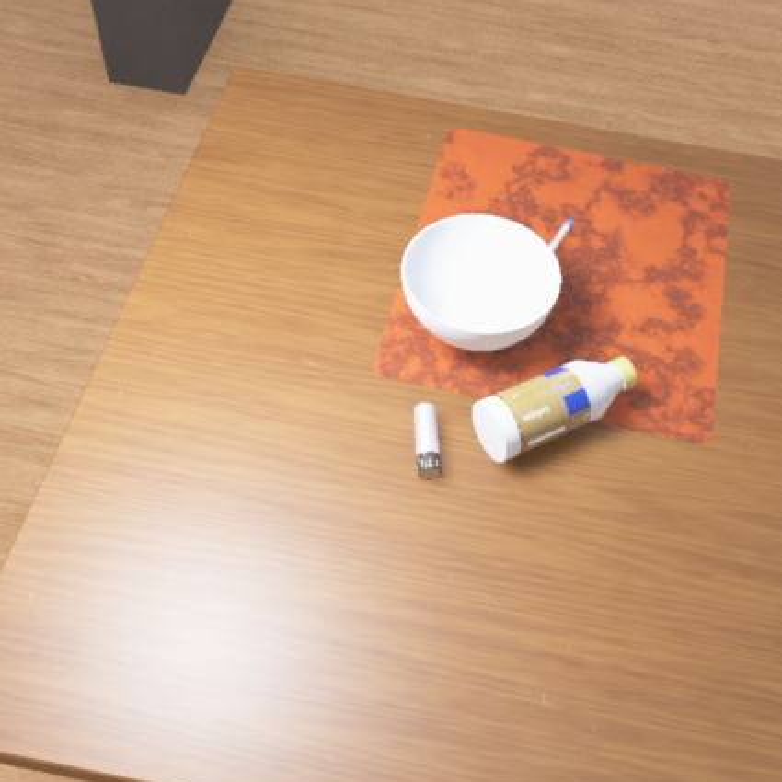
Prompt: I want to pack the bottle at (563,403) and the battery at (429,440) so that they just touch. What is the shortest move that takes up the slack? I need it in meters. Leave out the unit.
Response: 0.033

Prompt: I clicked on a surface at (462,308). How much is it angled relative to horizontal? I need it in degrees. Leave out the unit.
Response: 0

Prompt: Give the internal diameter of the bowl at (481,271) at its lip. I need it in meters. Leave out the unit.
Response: 0.145

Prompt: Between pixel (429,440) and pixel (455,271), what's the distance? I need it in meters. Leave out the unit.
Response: 0.206

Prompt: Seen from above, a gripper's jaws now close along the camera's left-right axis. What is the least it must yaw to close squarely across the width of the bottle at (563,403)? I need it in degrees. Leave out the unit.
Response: 59

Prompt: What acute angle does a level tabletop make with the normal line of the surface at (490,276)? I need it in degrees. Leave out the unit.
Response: 45

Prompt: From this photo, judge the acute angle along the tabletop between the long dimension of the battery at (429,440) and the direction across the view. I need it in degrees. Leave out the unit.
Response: 88

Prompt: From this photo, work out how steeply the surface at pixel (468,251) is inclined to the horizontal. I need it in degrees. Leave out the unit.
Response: 59

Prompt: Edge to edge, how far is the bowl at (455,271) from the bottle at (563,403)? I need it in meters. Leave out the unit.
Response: 0.040

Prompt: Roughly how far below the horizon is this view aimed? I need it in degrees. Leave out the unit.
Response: 54

